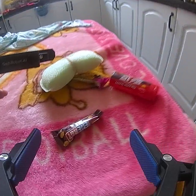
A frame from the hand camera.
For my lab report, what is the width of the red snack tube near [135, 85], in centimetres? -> about 3.0 centimetres
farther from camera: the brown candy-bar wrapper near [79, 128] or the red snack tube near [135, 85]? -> the red snack tube
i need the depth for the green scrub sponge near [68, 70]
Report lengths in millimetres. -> about 235 millimetres
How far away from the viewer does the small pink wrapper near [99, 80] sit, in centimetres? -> about 24.0 centimetres
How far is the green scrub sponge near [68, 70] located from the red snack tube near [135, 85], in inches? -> about 4.8 inches
